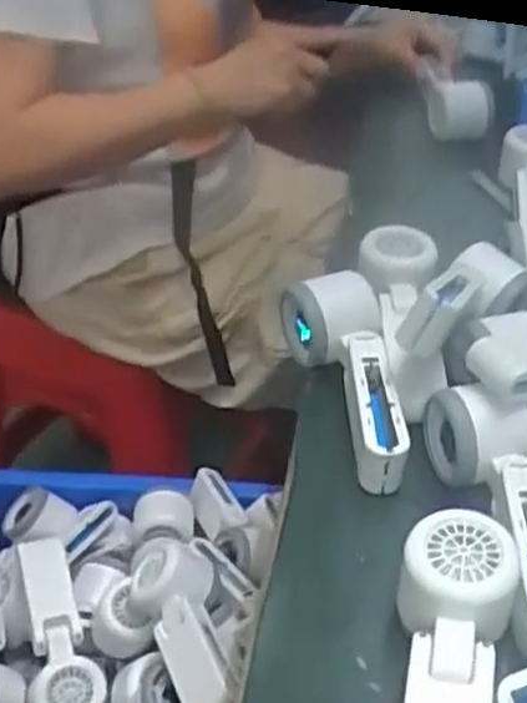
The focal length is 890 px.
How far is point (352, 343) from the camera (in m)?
0.53
